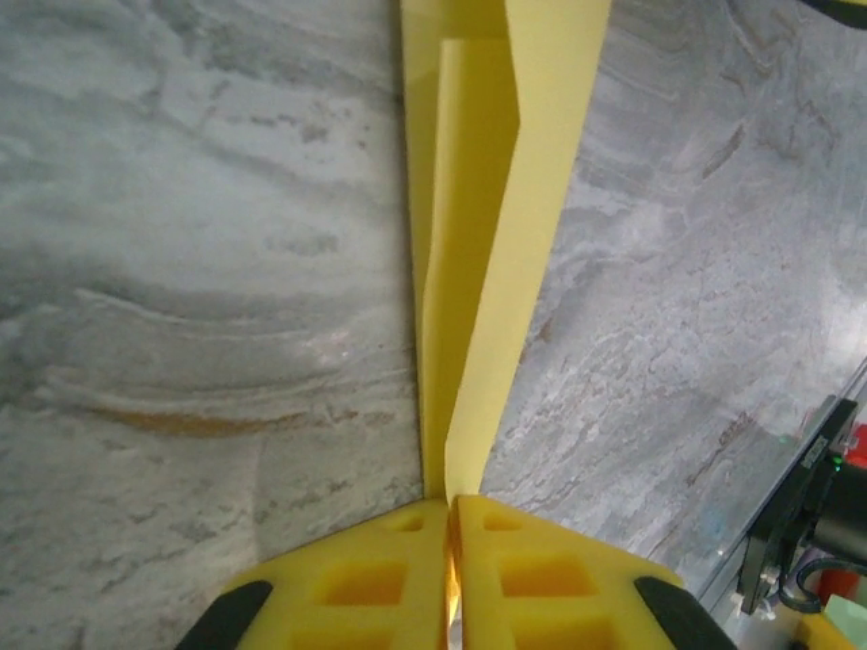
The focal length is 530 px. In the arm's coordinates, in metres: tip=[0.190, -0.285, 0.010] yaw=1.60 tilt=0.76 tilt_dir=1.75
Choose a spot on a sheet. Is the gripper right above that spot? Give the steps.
Sheet: at (474, 244)
Going straight down, the gripper lands at: (441, 521)
Error right in the picture ≈ 0.002 m
Error up in the picture ≈ 0.050 m
Picture right, in the arm's axes = (cos(yaw), sin(yaw)) = (cos(1.60), sin(1.60)) = (-0.029, 1.000)
Picture up, in the arm's axes = (-sin(yaw), cos(yaw)) = (-1.000, -0.029)
Move = error right · picture right + error up · picture up = 0.002 · (-0.029, 1.000) + 0.050 · (-1.000, -0.029) = (-0.050, 0.001) m
New position = tip + move = (0.190, -0.285) + (-0.050, 0.001) = (0.140, -0.284) m
Distance to move = √((-0.050)² + 0.001²) = 0.050 m
Lined up (within 0.02 m)? 0.050 ≥ 0.02, so no
